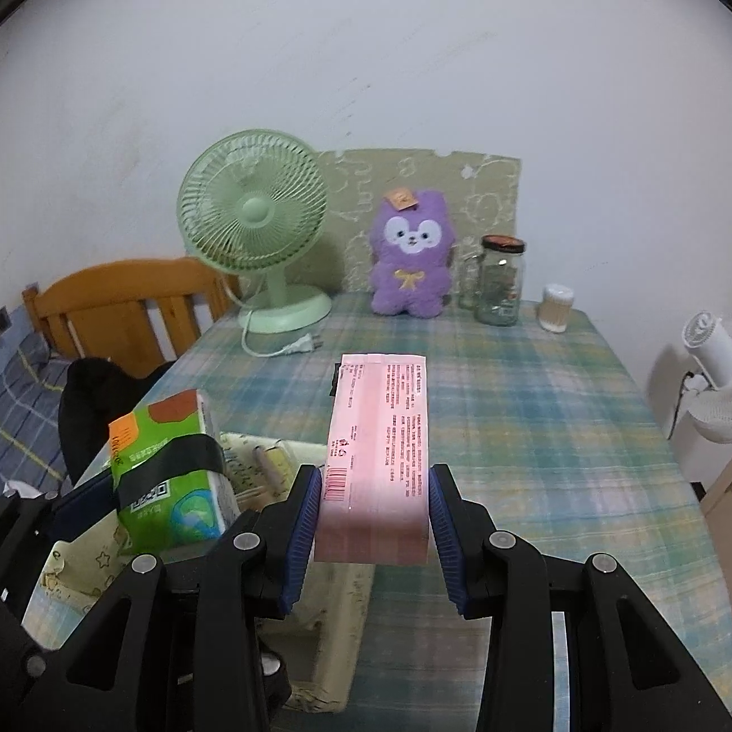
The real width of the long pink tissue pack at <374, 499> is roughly 0.04 meters.
